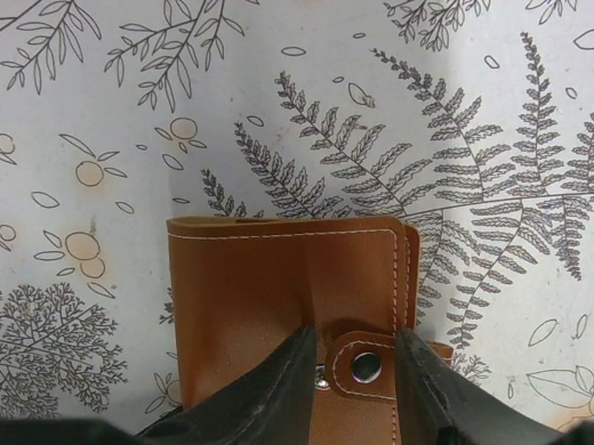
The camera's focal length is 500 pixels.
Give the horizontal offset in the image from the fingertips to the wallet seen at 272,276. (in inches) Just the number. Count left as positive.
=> +0.9
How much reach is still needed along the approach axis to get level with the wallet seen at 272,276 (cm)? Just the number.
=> 1.1
